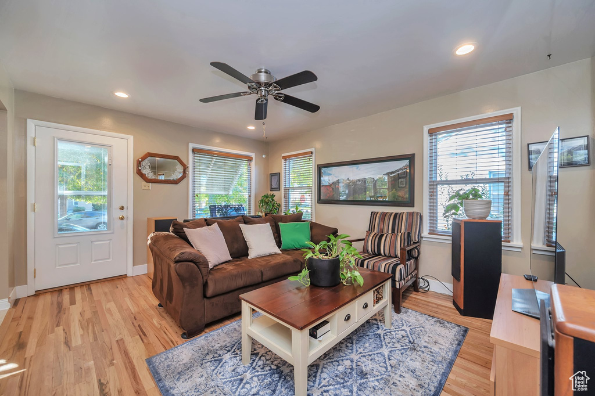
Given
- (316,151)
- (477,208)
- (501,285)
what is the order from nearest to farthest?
1. (501,285)
2. (477,208)
3. (316,151)

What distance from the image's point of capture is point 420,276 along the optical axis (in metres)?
3.20

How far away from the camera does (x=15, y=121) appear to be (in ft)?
9.35

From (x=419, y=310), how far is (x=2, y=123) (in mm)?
4895

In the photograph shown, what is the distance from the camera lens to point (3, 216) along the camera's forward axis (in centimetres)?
251

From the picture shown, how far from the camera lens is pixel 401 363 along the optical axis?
1743 mm

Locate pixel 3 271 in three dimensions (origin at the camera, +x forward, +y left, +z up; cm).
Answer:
(251, 311, -78)

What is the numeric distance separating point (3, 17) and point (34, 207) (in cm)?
222

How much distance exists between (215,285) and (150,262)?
2049 mm

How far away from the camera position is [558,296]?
20.9 inches

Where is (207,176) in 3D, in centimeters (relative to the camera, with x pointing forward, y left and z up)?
(454, 173, 42)

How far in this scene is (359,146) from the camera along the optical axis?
12.7 feet

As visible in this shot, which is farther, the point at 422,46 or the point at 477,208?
the point at 477,208

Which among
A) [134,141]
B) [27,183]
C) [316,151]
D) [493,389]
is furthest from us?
[316,151]

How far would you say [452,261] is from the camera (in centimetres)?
273

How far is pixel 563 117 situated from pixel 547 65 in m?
0.52

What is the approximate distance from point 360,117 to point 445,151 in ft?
4.54

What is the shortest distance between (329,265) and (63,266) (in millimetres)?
3628

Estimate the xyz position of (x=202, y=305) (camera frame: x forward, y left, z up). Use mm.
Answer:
(2154, 861, -977)

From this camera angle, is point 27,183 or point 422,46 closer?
point 422,46

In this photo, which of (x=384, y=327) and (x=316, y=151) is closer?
(x=384, y=327)

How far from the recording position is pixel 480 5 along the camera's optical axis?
5.17ft

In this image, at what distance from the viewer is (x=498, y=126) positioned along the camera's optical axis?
2.64 m
